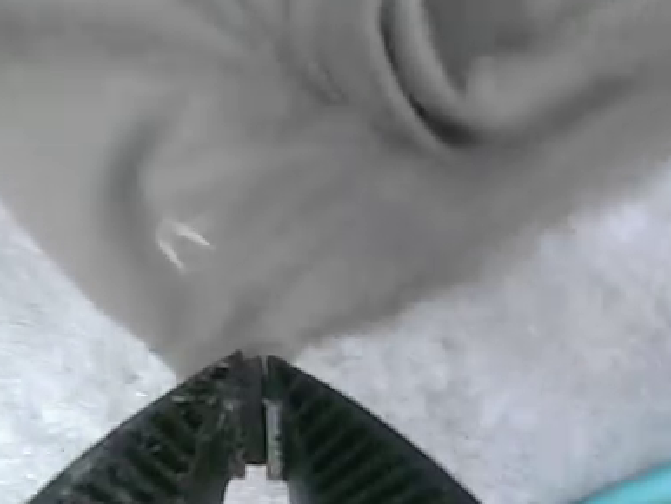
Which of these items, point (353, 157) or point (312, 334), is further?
point (312, 334)

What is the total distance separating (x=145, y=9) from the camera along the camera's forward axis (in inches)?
5.25

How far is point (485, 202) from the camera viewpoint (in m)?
0.146

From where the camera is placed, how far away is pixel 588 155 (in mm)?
138

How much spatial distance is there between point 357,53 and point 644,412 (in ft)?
0.321

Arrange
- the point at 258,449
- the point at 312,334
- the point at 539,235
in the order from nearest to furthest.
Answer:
the point at 258,449 → the point at 539,235 → the point at 312,334

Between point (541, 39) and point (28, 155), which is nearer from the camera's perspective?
point (541, 39)

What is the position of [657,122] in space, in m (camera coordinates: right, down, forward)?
(0.053, -0.021, 0.134)

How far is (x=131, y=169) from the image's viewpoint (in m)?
0.151

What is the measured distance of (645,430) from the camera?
0.563 feet

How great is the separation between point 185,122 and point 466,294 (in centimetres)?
6.4

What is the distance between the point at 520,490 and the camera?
18.8 cm

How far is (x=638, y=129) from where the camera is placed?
0.135m

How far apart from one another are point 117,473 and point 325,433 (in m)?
0.030

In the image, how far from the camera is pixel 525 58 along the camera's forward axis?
0.130m

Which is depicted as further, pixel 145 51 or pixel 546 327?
pixel 546 327

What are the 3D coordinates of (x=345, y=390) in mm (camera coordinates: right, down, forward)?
(2, 31, 176)

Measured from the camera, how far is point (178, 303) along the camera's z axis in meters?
0.169

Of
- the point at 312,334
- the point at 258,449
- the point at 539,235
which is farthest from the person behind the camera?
the point at 312,334

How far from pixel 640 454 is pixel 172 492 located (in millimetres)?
118

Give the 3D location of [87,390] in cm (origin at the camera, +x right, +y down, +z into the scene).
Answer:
(-6.0, 3.4, 18.9)

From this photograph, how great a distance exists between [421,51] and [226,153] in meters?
0.040
